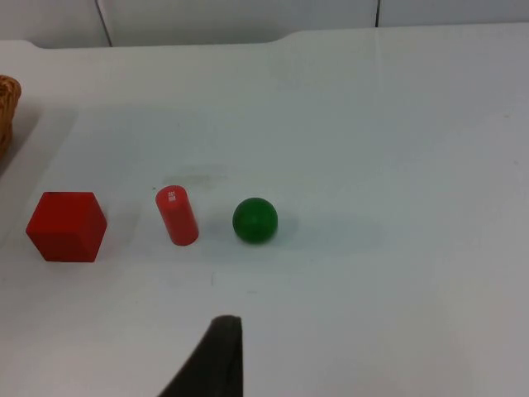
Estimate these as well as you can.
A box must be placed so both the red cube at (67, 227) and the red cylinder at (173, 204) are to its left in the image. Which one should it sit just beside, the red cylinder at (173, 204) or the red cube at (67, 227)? the red cylinder
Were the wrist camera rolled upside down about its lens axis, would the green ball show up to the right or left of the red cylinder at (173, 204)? left
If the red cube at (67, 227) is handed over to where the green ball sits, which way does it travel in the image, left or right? right
